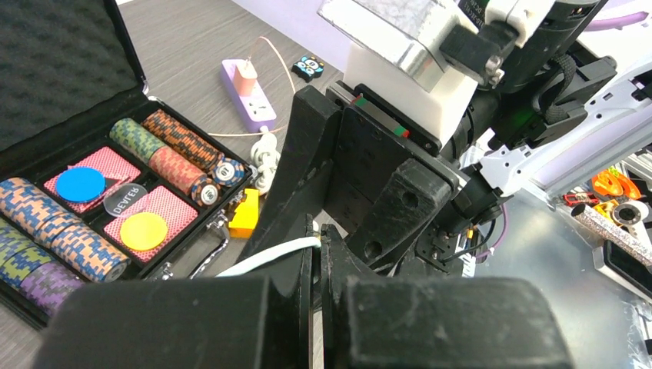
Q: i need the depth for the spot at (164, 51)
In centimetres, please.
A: Roughly 61.9 centimeters.
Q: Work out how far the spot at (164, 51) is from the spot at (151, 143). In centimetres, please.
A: Roughly 26.8 centimeters.
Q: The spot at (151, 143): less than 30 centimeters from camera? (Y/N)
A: N.
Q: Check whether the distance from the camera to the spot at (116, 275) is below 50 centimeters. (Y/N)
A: Y.
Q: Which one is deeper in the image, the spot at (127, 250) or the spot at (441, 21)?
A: The spot at (127, 250).
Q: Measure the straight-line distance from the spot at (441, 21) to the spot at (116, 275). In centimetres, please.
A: Roughly 40.8 centimeters.
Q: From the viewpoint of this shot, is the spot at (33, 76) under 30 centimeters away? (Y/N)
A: N.
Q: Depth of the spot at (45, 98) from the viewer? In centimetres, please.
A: Roughly 39.9 centimeters.
